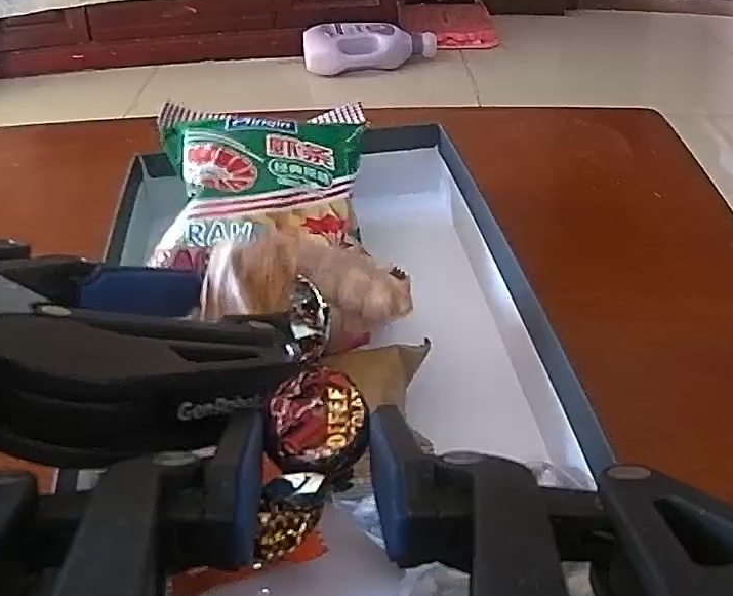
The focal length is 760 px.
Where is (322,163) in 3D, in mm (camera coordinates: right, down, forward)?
(-20, -61, 342)

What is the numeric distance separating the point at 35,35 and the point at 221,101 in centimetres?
65.6

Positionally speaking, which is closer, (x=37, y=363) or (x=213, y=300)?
(x=37, y=363)

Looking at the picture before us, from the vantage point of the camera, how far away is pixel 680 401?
29.8 centimetres

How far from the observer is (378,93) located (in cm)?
171.5

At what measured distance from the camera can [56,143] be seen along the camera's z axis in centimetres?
50.2

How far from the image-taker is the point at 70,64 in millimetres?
1931

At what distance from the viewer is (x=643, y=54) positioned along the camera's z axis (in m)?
1.918

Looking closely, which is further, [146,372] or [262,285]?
[262,285]

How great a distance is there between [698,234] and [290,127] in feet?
0.746

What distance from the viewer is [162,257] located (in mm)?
315

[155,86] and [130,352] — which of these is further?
[155,86]

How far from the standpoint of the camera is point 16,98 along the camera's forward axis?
1806 mm

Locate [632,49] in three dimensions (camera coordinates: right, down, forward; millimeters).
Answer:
(752, -678, 1960)

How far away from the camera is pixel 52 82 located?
1.887 metres

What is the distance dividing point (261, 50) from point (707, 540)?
197.9 centimetres

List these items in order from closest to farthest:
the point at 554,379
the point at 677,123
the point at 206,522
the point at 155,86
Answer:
1. the point at 206,522
2. the point at 554,379
3. the point at 677,123
4. the point at 155,86

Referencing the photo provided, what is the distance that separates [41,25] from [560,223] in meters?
1.895

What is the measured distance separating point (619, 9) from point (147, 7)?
149.5cm

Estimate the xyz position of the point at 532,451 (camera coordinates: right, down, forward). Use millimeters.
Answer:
(62, 57, 274)

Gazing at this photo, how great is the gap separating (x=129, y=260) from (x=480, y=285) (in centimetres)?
16.3

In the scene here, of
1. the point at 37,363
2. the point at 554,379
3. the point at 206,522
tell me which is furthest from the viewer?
the point at 554,379

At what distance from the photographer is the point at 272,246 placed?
0.890 ft
